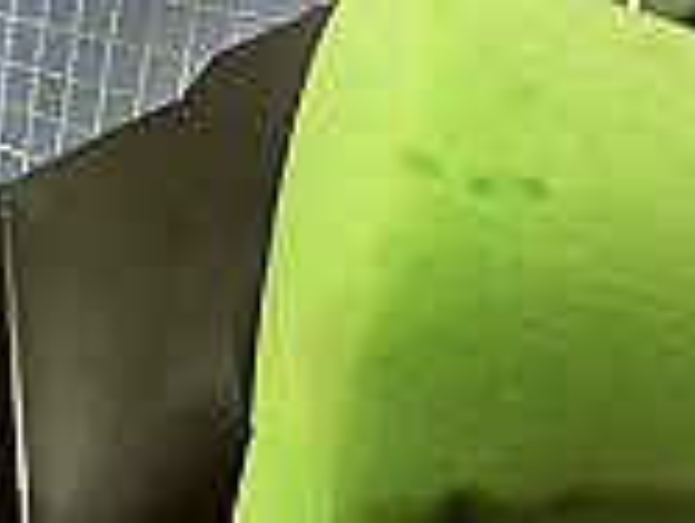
Prompt: Which is further into the scene, the point at x=36, y=408 or the point at x=97, y=86?
1. the point at x=97, y=86
2. the point at x=36, y=408
Response: 1.

Prompt: how far is the point at x=36, y=408 from the point at x=97, y=86 in real life
1. 39.6 centimeters
2. 18.3 centimeters
Response: 1.

Prompt: depth check: the point at x=130, y=481 vs the point at x=175, y=30, which is farther
1. the point at x=130, y=481
2. the point at x=175, y=30
Response: 2.

Prompt: What depth does the camera see the point at x=58, y=375 at?
1. 28.4 centimeters
2. 6.3 centimeters
3. 13.4 centimeters
Response: 1.

Prompt: How far from the camera would you say the point at x=25, y=336 is?
1. 29.7 centimeters
2. 53.7 centimeters
3. 9.1 centimeters
4. 16.4 centimeters
Response: 1.

Prompt: How far away does the point at x=8, y=453 sit from the point where this was shot?
1. 28.4 centimeters
2. 13.2 centimeters
3. 6.2 centimeters
4. 2.9 centimeters
Response: 1.

